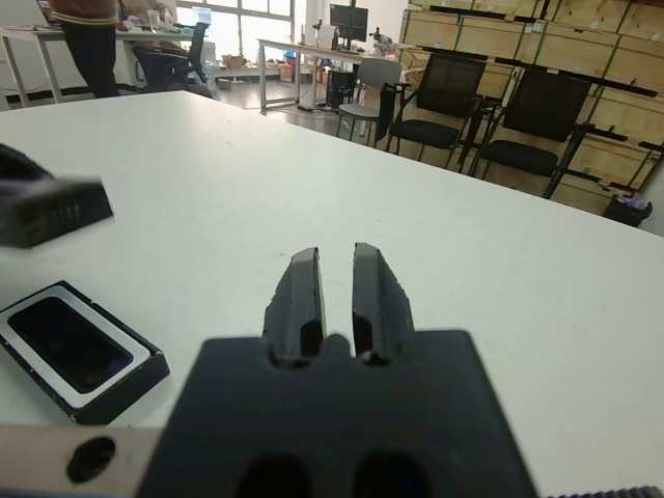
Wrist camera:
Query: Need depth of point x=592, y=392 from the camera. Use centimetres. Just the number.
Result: 21.6
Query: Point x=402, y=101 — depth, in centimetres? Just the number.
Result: 223.7
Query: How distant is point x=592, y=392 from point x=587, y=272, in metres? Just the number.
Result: 0.181
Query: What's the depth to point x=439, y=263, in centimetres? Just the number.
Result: 32.2
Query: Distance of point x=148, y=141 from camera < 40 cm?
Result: Nope.
